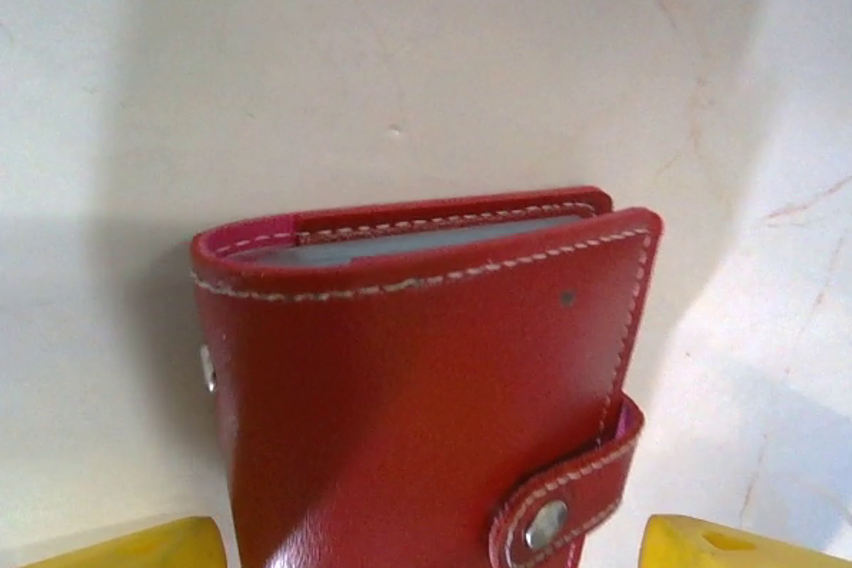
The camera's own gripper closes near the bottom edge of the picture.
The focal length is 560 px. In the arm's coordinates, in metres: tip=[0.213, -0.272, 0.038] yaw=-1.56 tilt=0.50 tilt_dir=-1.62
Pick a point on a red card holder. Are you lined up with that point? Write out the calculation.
Red card holder: at (422, 422)
Going straight down, the gripper lands at: (431, 544)
Error right in the picture ≈ -0.003 m
Error up in the picture ≈ 0.027 m
Picture right, in the arm's axes = (cos(yaw), sin(yaw)) = (cos(-1.56), sin(-1.56)) = (0.011, -1.000)
Picture up, in the arm's axes = (-sin(yaw), cos(yaw)) = (1.000, 0.011)
Move = error right * picture right + error up * picture up = -0.003 * (0.011, -1.000) + 0.027 * (1.000, 0.011) = (0.027, 0.003) m
Goal = tip + move = (0.213, -0.272) + (0.027, 0.003) = (0.240, -0.269) m
Distance to move = sqrt(0.027^2 + 0.003^2) = 0.027 m
Lined up (within 0.02 m)? 0.027 >= 0.02, so no
